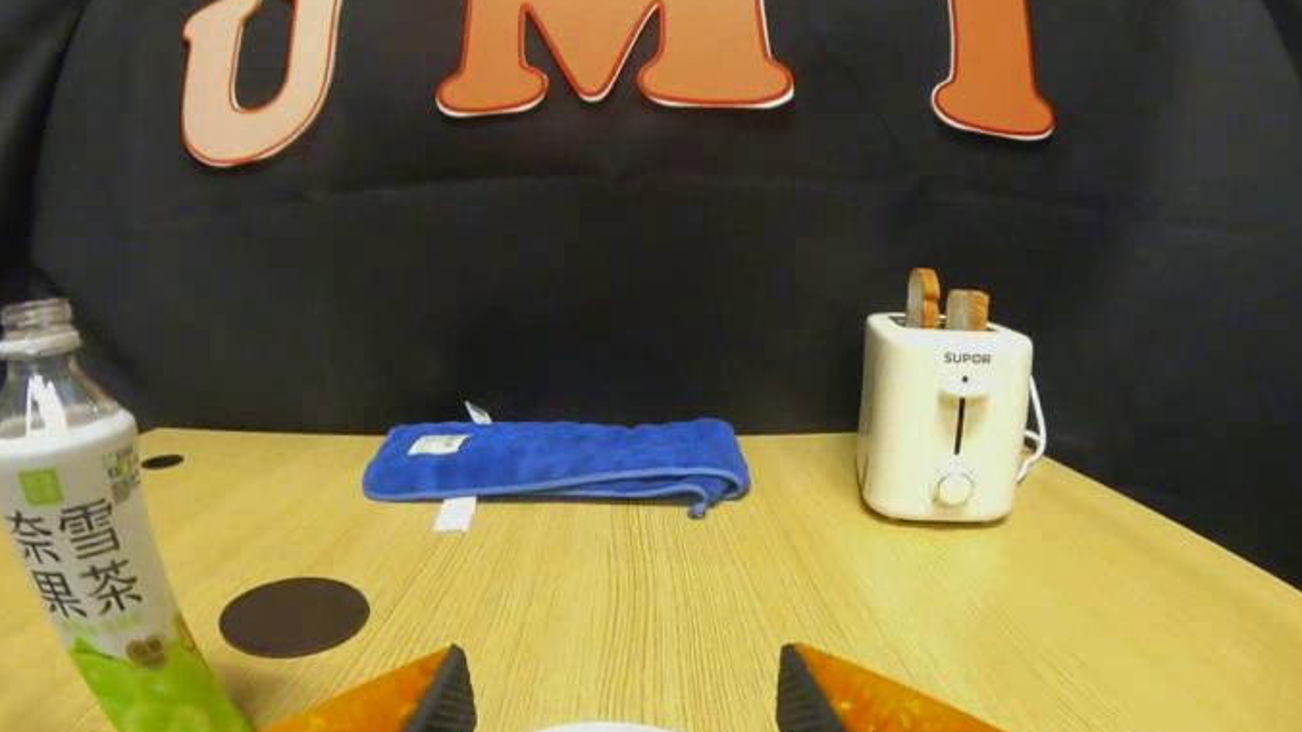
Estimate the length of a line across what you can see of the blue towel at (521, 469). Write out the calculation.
True size ≈ 35.4 cm
Edge pixels: (364, 472), (744, 467)
Size in the image = √((744 - 364)² + (472 - 467)²) = 380 px
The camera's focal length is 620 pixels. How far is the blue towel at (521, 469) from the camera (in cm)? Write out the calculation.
Distance = focal length · true size / size in the image = 620 · 35.4 / 380 = 57.8 cm
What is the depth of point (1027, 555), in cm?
37.0
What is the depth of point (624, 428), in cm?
65.9
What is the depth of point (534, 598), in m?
0.358
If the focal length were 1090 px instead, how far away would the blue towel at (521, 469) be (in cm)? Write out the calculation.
Distance = focal length · true size / size in the image = 1090 · 35.4 / 380 = 101.5 cm
